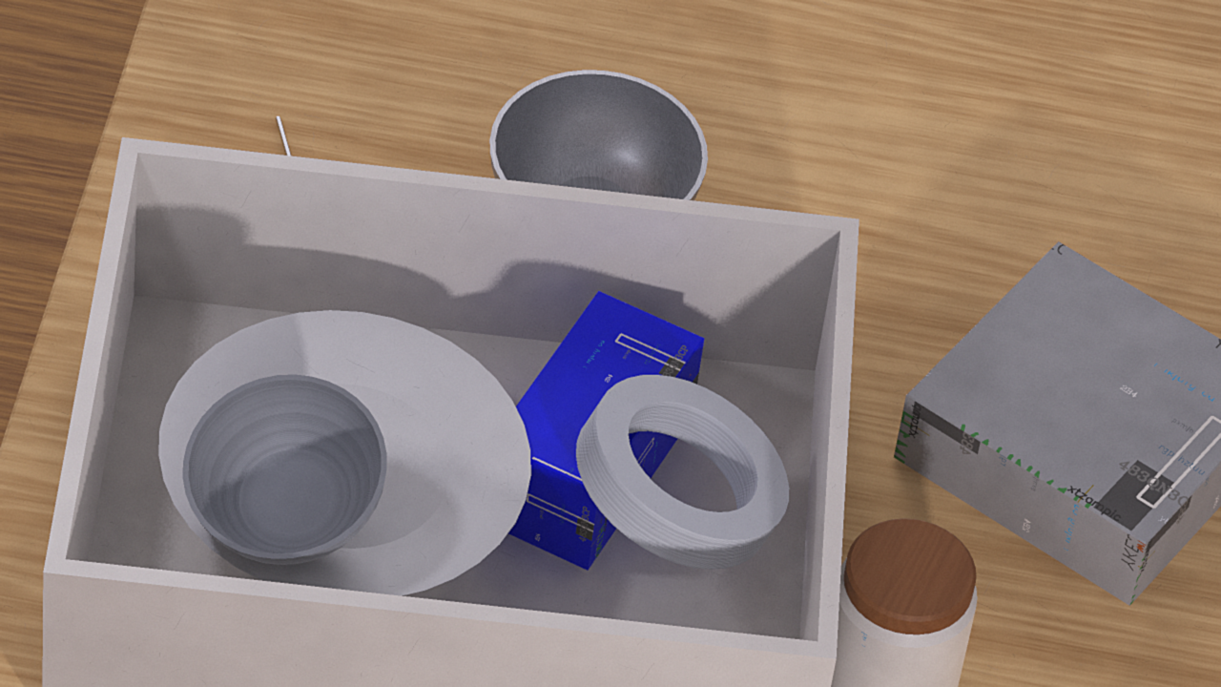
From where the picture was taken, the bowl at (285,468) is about two hundred seventy centimetres away.
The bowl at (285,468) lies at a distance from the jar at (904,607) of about thirty-three centimetres.
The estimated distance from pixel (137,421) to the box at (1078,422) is fifty-one centimetres.
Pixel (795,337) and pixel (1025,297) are thirteen centimetres apart.
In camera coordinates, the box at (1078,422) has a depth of two hundred eighty-one centimetres.
